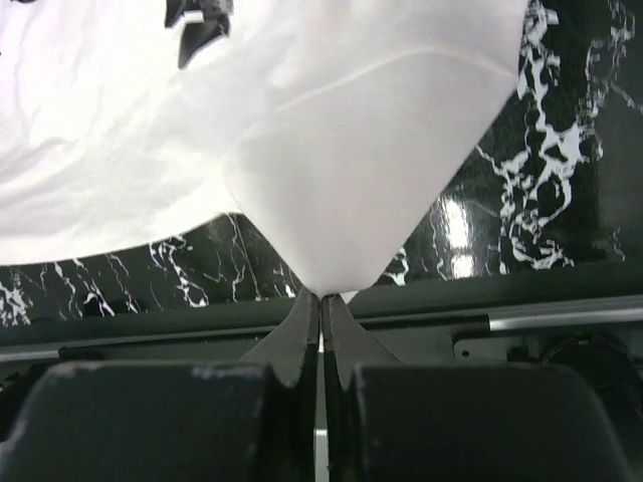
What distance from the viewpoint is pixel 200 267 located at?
39.4 centimetres

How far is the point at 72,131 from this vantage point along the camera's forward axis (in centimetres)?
37.1

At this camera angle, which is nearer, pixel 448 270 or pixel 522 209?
pixel 522 209

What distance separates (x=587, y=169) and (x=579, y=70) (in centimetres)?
6.7

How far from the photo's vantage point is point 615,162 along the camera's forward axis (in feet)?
0.890

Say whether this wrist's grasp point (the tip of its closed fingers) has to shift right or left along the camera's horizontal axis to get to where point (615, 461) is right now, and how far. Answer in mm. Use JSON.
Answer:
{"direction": "right", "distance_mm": 24}

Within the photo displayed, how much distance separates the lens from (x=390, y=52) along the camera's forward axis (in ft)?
0.883

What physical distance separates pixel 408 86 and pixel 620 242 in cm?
19.5

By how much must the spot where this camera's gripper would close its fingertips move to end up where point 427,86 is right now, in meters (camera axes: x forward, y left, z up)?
(0.122, -0.072, 0.129)

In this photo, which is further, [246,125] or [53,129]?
[53,129]

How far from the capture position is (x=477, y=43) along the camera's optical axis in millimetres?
261

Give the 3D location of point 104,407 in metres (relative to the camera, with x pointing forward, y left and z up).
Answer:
(0.032, 0.018, -0.013)

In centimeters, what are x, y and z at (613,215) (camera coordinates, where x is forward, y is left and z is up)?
(28.4, -21.0, 2.2)

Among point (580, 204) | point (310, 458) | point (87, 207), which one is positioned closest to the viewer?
point (310, 458)

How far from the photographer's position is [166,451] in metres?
0.030

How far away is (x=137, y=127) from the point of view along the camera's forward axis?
1.155ft

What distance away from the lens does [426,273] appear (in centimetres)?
33.7

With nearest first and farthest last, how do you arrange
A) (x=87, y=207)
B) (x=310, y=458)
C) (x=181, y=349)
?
(x=310, y=458), (x=87, y=207), (x=181, y=349)

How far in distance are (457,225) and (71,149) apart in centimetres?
36.6

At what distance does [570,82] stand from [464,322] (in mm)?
200

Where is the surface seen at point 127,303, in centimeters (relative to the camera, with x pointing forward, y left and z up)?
(43.9, 22.3, -6.6)

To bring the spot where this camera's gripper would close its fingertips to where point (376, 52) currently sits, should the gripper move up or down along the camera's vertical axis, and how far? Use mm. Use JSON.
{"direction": "up", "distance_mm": 153}

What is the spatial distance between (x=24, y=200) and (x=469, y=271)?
0.458 meters

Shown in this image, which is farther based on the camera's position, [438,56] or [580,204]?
[580,204]

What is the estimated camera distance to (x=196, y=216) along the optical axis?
371 mm

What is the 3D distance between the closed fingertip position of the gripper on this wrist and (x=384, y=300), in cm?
21.7

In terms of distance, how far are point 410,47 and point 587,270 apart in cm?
21.5
